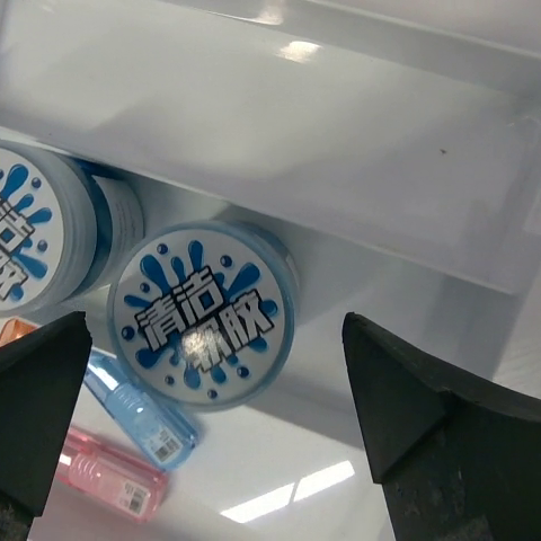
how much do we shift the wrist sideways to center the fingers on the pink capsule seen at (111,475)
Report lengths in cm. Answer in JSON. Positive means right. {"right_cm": -5.7}
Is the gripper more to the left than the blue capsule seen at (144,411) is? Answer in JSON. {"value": false}
